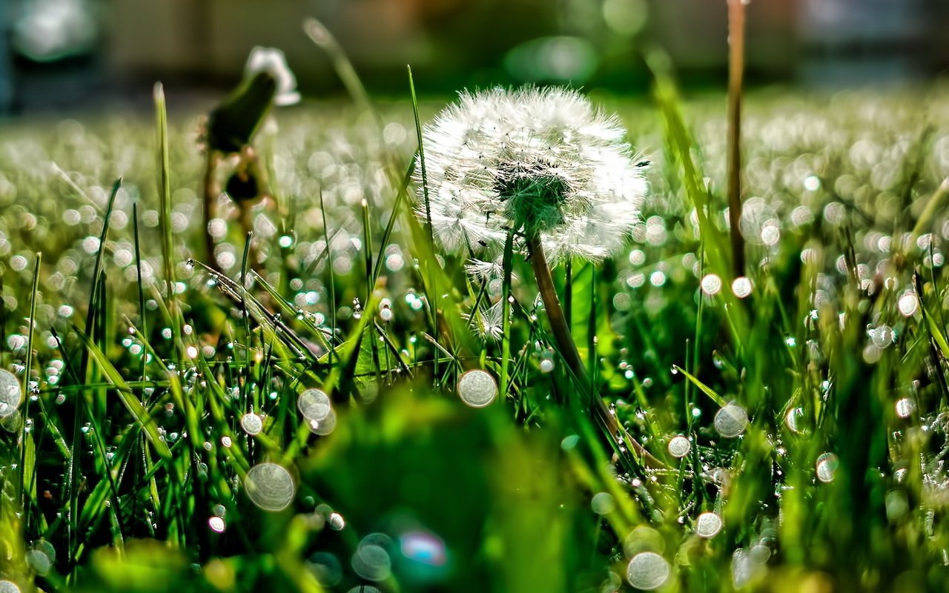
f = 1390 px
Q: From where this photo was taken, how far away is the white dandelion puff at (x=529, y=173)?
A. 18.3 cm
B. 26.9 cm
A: B. 26.9 cm
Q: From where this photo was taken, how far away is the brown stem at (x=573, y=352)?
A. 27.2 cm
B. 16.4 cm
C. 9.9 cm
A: A. 27.2 cm
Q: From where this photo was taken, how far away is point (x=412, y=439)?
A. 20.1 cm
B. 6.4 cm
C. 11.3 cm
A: A. 20.1 cm
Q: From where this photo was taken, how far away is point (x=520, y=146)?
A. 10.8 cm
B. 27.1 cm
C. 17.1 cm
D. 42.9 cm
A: B. 27.1 cm
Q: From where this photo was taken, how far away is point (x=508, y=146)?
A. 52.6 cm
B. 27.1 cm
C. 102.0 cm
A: B. 27.1 cm
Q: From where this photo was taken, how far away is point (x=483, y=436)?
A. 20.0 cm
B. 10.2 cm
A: A. 20.0 cm
